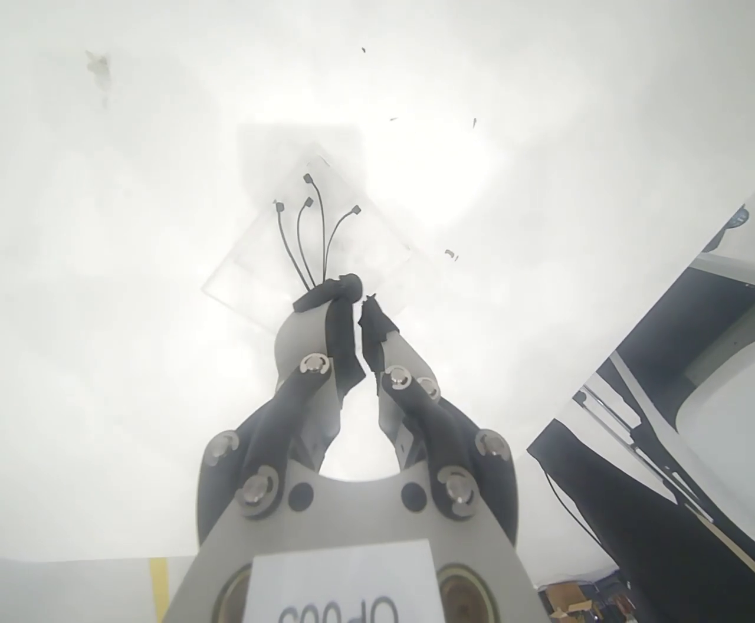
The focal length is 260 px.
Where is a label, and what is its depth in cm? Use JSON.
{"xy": [386, 583], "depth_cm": 4.7}
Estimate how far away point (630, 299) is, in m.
0.229
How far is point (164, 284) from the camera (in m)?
0.181
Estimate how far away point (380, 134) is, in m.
0.151
